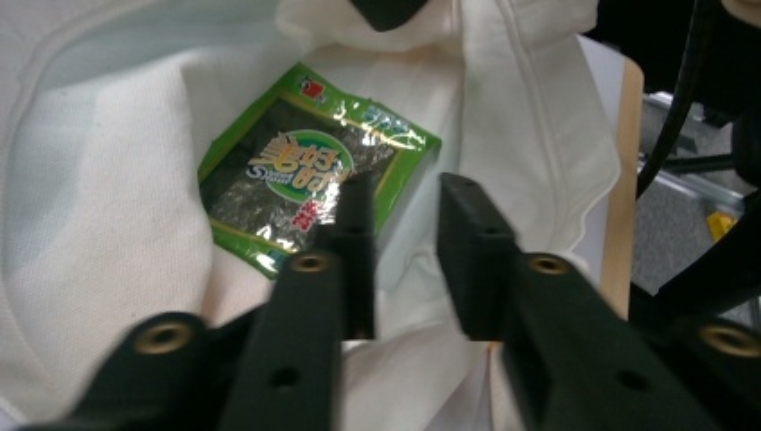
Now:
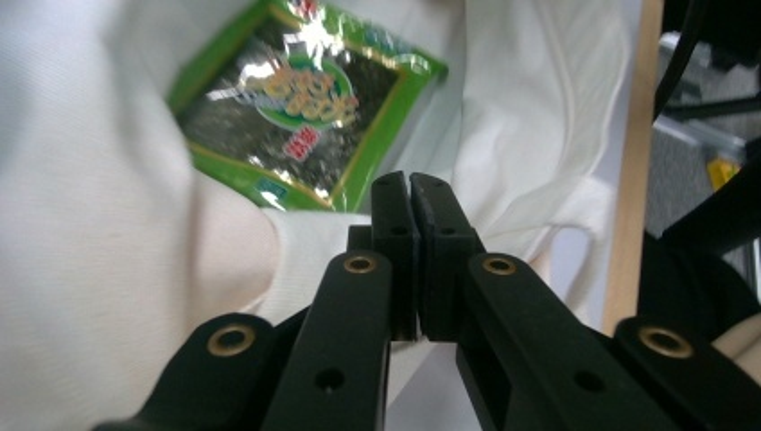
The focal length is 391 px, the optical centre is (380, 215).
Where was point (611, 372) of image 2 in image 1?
on the gripper
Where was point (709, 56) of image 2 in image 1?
[702, 114]
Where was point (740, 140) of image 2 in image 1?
[737, 193]
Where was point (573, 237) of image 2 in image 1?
hidden
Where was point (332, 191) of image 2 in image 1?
hidden
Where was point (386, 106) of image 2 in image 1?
[384, 180]
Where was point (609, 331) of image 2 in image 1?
hidden
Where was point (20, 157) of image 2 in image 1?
[66, 243]
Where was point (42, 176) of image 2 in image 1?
[82, 260]
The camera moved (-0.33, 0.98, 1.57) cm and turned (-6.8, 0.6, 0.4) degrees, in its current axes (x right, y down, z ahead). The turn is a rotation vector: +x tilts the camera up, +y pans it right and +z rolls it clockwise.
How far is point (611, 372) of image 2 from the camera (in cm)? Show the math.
In image 1: it moves with the camera, so can't triangulate
Estimated depth ≈ 5.3 cm
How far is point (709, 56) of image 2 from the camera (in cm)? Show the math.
In image 1: (702, 114)
Lens distortion: small
Without the rotation = (702, 114) rotated by (6.8, -0.6, -0.4) degrees = (707, 61)
Parallax in y = 61 − 56 = 5 px, too small to triangulate
Estimated depth ≈ 143.1 cm
